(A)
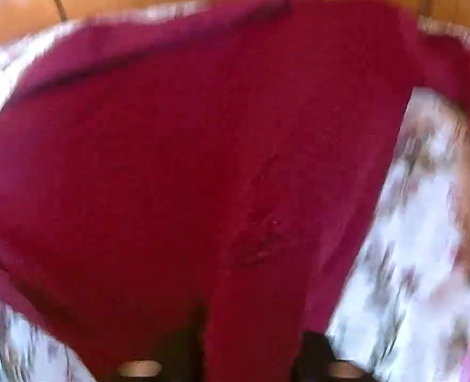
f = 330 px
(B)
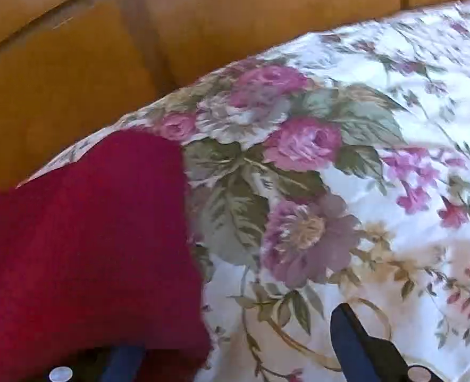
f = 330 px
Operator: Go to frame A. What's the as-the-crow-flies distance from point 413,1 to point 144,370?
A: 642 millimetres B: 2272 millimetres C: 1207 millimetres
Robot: A
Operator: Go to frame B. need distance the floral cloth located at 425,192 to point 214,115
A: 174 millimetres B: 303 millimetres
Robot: A
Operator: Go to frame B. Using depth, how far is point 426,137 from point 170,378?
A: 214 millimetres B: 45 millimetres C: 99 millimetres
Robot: A
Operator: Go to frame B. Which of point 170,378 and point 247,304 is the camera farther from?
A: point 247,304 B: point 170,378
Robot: A
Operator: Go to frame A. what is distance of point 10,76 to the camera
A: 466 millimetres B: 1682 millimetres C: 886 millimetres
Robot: A
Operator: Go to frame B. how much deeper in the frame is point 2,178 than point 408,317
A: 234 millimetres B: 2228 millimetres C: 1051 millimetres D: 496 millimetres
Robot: A
